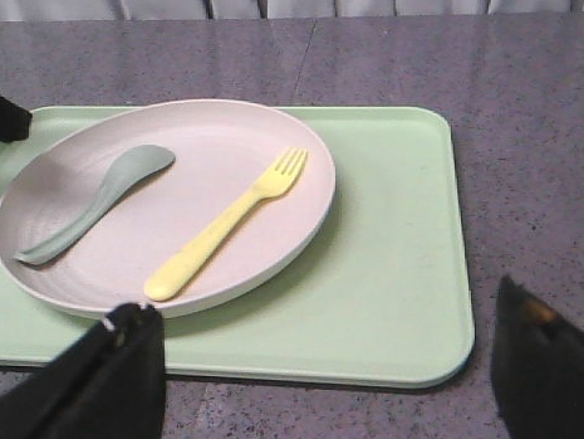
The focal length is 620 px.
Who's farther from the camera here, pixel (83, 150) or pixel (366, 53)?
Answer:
Pixel (366, 53).
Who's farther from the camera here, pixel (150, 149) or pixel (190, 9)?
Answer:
Pixel (190, 9).
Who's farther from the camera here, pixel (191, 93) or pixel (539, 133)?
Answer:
Pixel (191, 93).
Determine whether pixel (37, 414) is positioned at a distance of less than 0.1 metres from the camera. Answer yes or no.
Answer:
Yes.
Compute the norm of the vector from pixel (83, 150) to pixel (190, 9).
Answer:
Approx. 0.320 metres.
